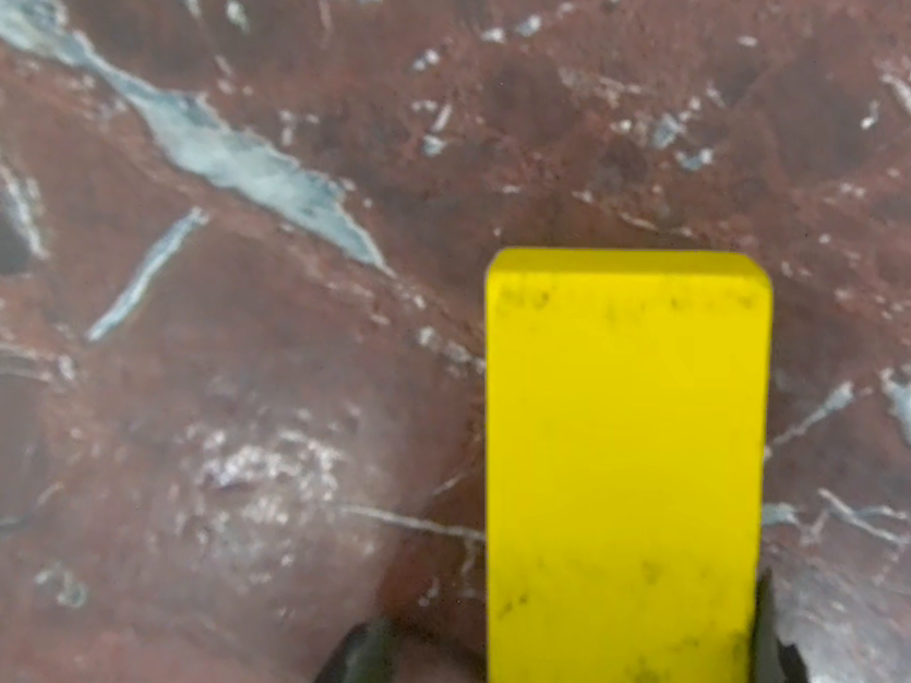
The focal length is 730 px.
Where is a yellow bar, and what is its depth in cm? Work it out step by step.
Location: (631, 342)
Opposite edges: (488, 572), (755, 572)
Apparent size = 755 - 488 = 267 px
Physical size ~ 2.9 cm
Depth = focal length * physical size / apparent size = 730 * 2.9 / 267 = 7.9 cm
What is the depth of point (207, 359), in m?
0.09
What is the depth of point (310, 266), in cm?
9.2
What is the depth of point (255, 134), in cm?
9.0
